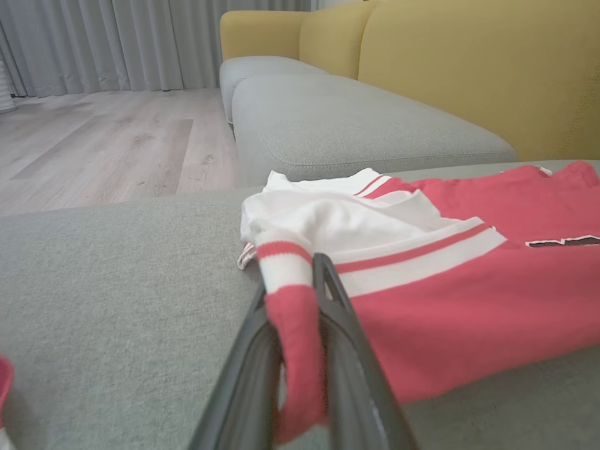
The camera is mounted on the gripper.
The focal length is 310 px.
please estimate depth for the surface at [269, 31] About 2.38 metres
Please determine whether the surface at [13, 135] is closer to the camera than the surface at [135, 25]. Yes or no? Yes
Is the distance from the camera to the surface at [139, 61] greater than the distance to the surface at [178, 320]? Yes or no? Yes
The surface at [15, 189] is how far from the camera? About 1.18 metres
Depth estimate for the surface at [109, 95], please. About 2.86 metres
